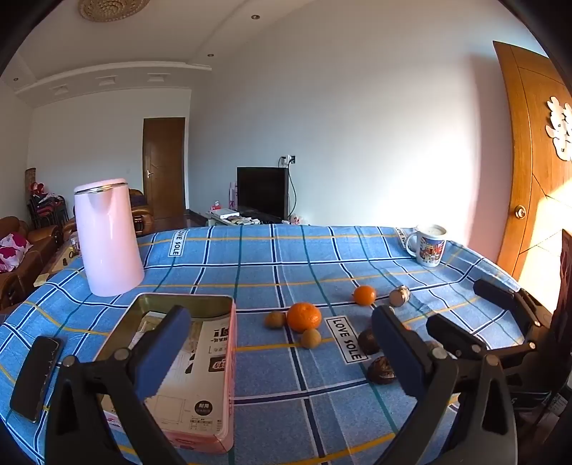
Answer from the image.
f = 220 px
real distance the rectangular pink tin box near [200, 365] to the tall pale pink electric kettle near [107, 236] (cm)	28
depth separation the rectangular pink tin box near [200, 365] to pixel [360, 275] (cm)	23
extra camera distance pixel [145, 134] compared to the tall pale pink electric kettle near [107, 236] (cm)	292
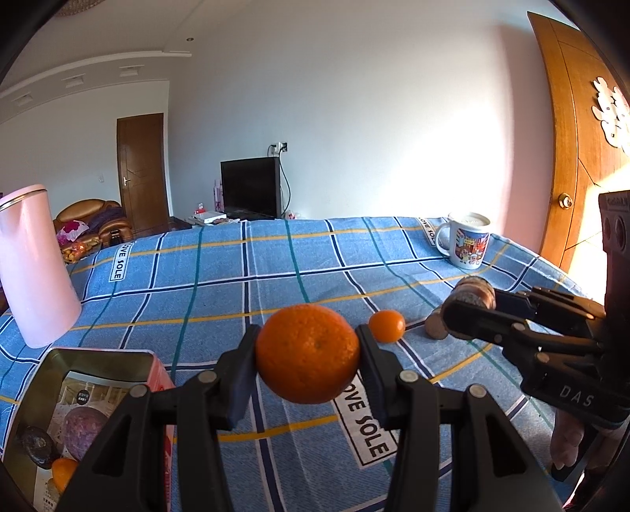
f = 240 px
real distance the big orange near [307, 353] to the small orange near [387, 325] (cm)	16
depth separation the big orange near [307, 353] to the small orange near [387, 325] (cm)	14
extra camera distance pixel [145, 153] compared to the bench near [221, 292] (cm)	275
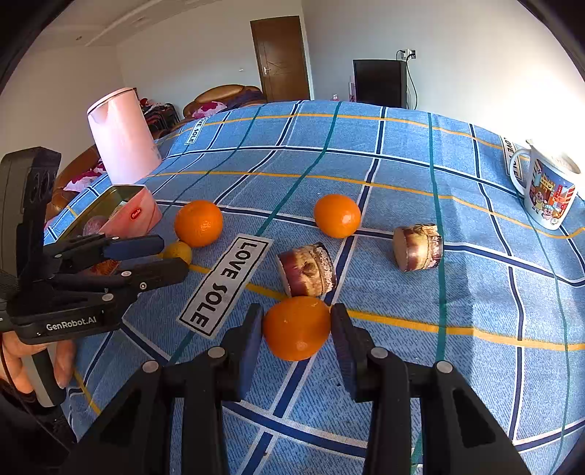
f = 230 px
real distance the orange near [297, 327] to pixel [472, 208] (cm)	23
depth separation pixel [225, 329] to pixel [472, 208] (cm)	5
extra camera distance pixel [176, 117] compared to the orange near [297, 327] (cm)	306
